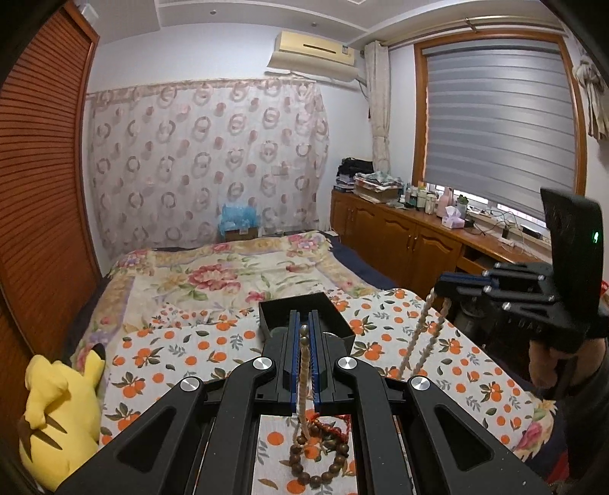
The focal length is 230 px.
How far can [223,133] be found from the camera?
5.758 ft

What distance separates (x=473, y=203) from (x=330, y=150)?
1.473 meters

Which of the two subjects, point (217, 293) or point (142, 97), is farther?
point (142, 97)

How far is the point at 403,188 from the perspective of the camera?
193.9cm

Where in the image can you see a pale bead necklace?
[416, 333]

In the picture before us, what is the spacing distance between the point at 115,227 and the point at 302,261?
1.763 m

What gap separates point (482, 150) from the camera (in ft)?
4.050

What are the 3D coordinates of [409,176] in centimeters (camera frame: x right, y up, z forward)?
(97.6, 76.5, 191.8)

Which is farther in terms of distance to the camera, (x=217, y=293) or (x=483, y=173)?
(x=483, y=173)

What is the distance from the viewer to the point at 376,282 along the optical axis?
1155 millimetres

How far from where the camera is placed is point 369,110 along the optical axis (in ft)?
7.020

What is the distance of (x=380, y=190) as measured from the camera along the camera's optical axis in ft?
5.736

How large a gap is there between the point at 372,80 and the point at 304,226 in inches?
67.08

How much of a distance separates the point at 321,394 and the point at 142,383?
364mm

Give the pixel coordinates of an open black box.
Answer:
(305, 312)

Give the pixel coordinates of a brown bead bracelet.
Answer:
[320,465]

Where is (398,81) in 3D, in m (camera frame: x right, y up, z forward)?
(0.927, 1.754, 1.676)

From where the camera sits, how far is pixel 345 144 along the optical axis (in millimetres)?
2233

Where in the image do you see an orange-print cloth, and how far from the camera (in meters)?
(213, 343), 0.377 meters

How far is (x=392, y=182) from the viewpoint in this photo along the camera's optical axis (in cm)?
178.6

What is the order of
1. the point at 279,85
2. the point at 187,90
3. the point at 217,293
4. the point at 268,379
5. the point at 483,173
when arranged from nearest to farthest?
the point at 268,379 → the point at 217,293 → the point at 483,173 → the point at 187,90 → the point at 279,85
